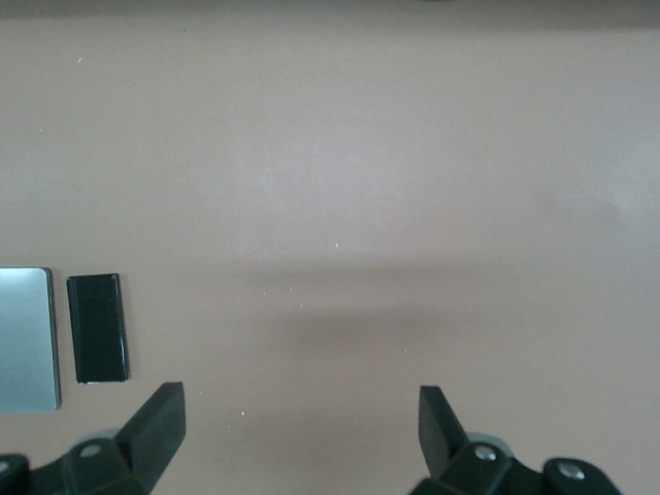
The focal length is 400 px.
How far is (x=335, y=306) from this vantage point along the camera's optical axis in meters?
0.57

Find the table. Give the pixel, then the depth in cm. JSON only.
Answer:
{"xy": [303, 427], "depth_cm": 58.7}

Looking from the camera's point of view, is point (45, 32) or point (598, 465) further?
point (598, 465)

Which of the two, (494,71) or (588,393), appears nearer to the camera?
(494,71)

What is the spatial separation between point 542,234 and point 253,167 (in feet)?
1.37

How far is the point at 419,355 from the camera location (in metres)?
0.58

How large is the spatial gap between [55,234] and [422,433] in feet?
1.99

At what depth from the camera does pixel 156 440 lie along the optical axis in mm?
126

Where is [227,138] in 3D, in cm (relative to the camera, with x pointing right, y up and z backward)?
(-14.6, 15.3, -55.1)

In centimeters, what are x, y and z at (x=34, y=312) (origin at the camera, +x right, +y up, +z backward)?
(-42.4, -9.1, -56.2)

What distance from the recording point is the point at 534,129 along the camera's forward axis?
54.8 cm

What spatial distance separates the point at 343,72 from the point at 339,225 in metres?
0.21

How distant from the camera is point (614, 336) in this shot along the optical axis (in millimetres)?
574

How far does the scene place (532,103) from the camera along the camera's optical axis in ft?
1.79

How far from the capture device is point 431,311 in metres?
0.57

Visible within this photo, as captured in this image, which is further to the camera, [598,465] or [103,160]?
[598,465]

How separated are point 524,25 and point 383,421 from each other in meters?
0.59

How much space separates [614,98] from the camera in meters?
0.55
